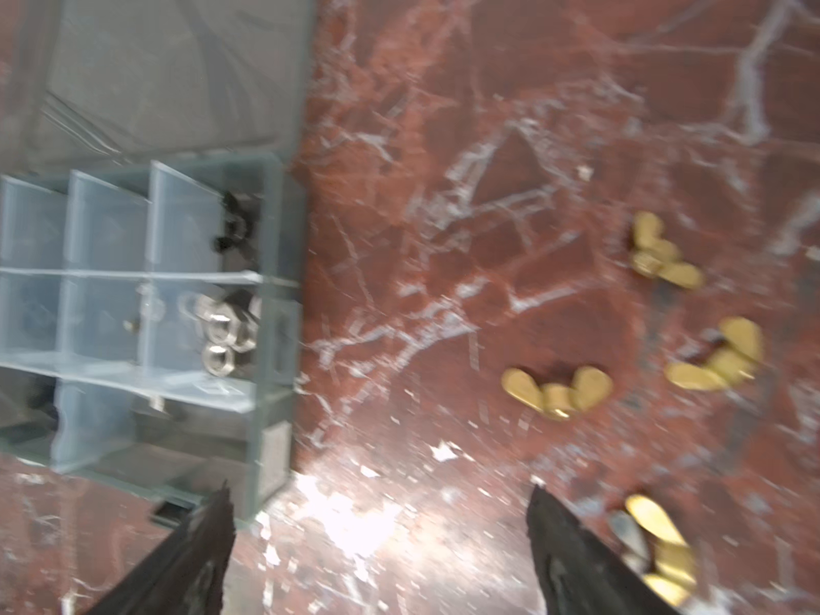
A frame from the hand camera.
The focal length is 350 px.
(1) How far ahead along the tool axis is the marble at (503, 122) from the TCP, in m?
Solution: approximately 0.162 m
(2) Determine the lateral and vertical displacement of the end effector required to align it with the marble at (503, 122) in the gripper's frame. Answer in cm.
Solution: 7.6 cm to the right, 8.8 cm up
